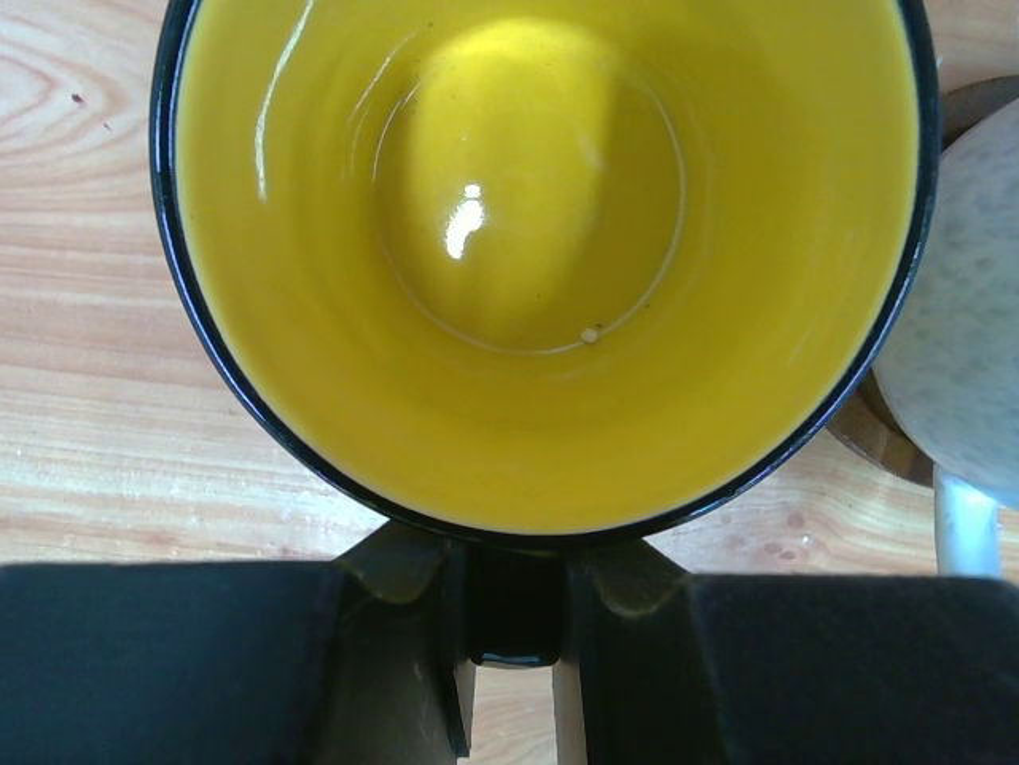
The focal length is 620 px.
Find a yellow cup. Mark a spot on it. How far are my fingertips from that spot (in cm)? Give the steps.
Where the fingertips would meet: at (516, 465), depth ≈ 14.9 cm
Yellow cup: at (543, 266), depth ≈ 14.2 cm
Ahead = object depth - fingertip depth = 14.2 - 14.9 = -0.7 cm
Right of the fingertips ≈ 0.6 cm
Down from the fingertips ≈ -4.6 cm
Total distance = √(ahead² + right² + down²) = √((-0.7)² + 0.6² + (-4.6)²) = 4.7 cm
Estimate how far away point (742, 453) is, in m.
0.088
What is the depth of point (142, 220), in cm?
16.7
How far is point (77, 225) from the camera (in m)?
0.167
